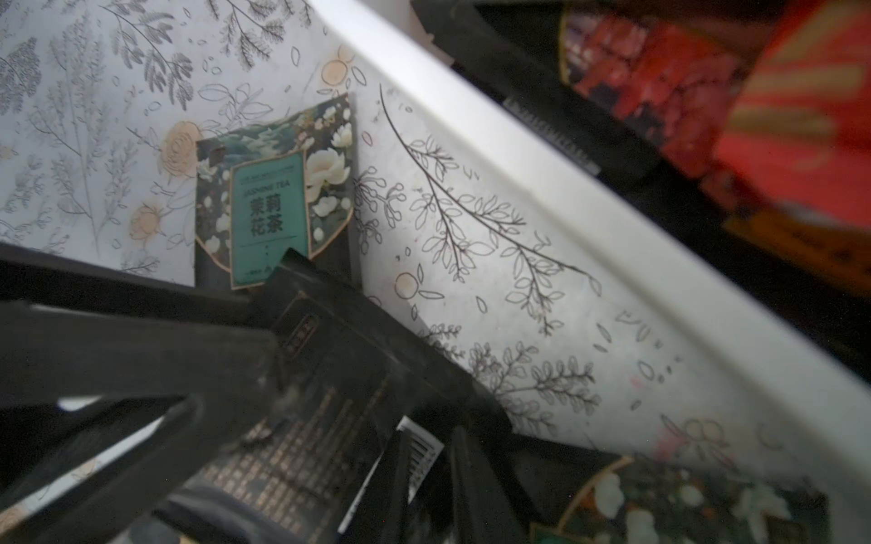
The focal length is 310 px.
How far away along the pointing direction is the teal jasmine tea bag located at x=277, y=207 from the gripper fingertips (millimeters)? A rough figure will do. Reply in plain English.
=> 58 millimeters from the fingertips.
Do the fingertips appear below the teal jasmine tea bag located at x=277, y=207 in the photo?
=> Yes.
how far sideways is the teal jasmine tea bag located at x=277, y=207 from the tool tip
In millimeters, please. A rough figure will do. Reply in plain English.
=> Best guess: 63 millimeters to the left.
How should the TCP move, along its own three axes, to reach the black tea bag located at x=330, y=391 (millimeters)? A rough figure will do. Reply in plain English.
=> Head 33 millimeters to the left, 12 millimeters up and 9 millimeters forward.
